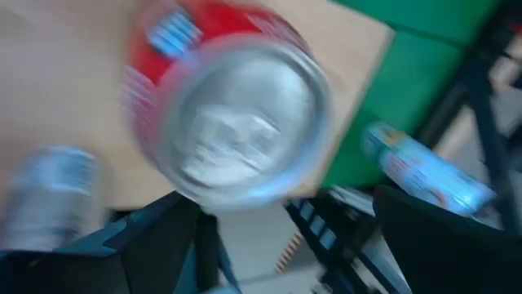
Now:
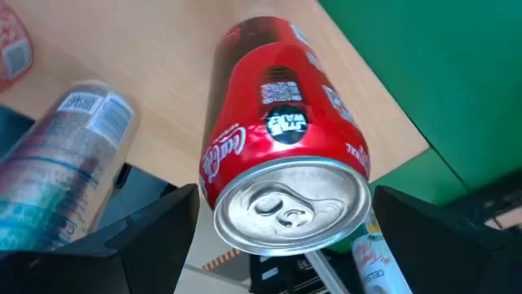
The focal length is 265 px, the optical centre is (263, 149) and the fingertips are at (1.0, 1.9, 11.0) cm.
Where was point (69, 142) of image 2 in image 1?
[37, 210]
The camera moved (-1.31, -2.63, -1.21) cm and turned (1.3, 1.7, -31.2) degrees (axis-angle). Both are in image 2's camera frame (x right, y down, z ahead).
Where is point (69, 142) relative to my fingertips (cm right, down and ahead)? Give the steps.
In image 1: (37, 210)
Lens distortion: small
Corrected for the turn = (37, 210) rotated by (-1.3, -1.7, 31.2) degrees = (23, 86)
Shift in y = 86 - 142 = -56 px
Pixels from centre = 86 - 149 = -63 px
Depth = (focal length * move down - pixels from centre * move ahead) / shift = (265 * (-2.63) - (-63) * (-1.21)) / (-56) = (-696.95 - 76.23) / (-56) = -773.18 / (-56) = 13.8 cm
Right of the camera = (x - centre x) * depth / focal length = (69 - 263) * 13.8 / 265 = -10.1 cm
Down from the camera = (y - centre y) * depth / focal length = (142 - 149) * 13.8 / 265 = -0.4 cm
Offset = (right, down, depth) - fingertips = (-10.1, -0.4, 13.8) - (1.0, 1.9, 11.0) = (-11.1, -2.3, 2.8) cm
If I closed now, would that point be between the fingertips? no
